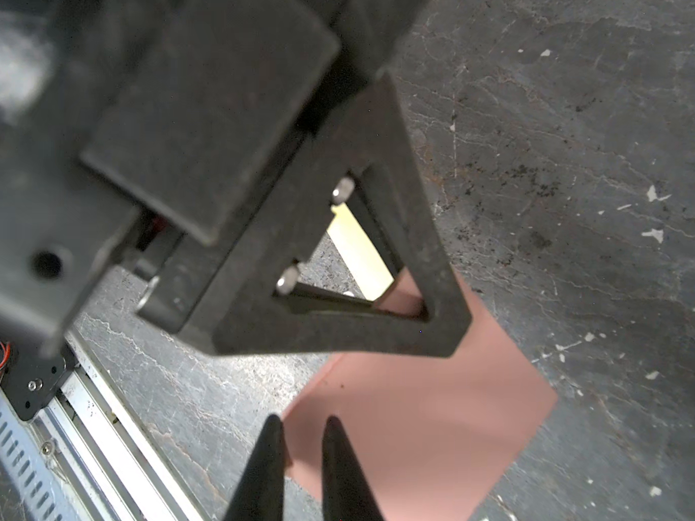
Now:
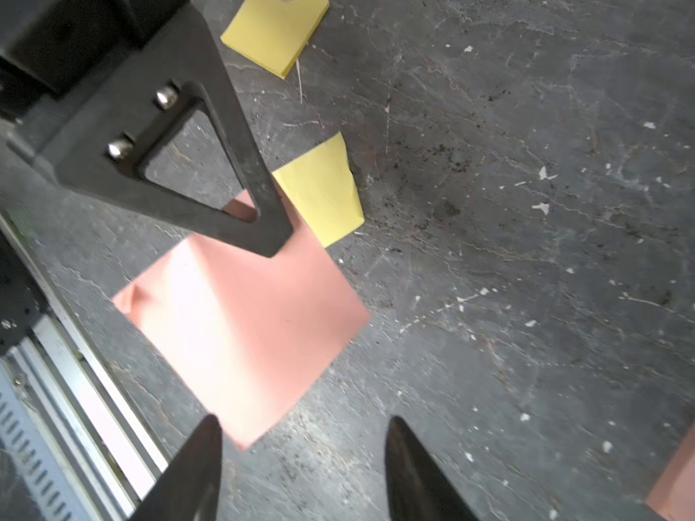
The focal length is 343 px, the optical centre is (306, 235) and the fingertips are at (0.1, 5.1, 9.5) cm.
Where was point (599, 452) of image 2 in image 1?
out of view
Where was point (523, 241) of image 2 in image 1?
[634, 276]
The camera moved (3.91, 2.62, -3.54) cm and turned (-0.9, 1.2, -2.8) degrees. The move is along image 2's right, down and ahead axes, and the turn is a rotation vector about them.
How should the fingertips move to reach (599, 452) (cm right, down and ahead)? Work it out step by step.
Match in image 1: out of view, so can't triangulate
Depth by eye ≈ 23.3 cm
Right of the camera ≈ 20.0 cm
Down from the camera ≈ 13.7 cm
Offset = (right, down, depth) - fingertips = (20.0, 13.7, 23.3) - (0.1, 5.1, 9.5) = (19.9, 8.6, 13.8) cm
Would the fingertips close on that exact spot? no
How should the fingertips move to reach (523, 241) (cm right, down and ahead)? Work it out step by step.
Match in image 1: (634, 276)
Lens distortion: small
Corrected for the turn = (634, 276) rotated by (0.9, -1.2, 2.8) degrees = (618, 285)
Parallax in x = 618 - 523 = 95 px
Pixels from centre = 618 - 306 = 312 px
Depth = (focal length * move right - pixels from centre * move ahead) / parallax = (343 * 3.91 - 312 * (-3.54)) / 95 = (1341.13 - (-1104.48)) / 95 = 2445.61 / 95 = 25.7 cm
Right of the camera = (x - centre x) * depth / focal length = (523 - 306) * 25.7 / 343 = 16.3 cm
Down from the camera = (y - centre y) * depth / focal length = (241 - 235) * 25.7 / 343 = 0.4 cm
Offset = (right, down, depth) - fingertips = (16.3, 0.4, 25.7) - (0.1, 5.1, 9.5) = (16.2, -4.7, 16.2) cm
Would the fingertips close on that exact spot? no
